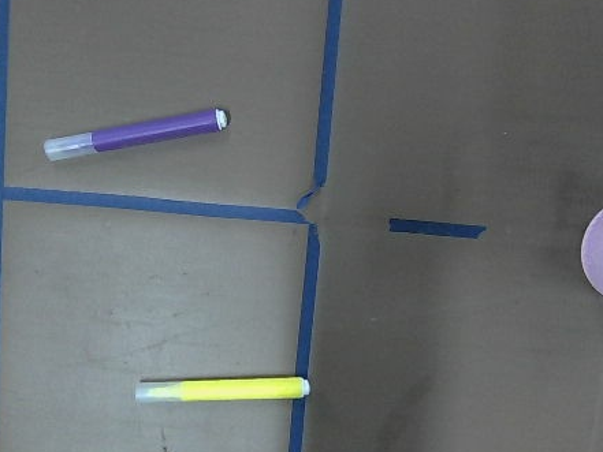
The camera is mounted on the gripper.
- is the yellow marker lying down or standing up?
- it's lying down on its side.
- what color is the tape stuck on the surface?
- the tape is blue.
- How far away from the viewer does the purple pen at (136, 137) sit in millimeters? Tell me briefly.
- Close to 467 millimetres.
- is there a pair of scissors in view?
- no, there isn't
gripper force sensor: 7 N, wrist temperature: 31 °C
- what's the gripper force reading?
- 7 N
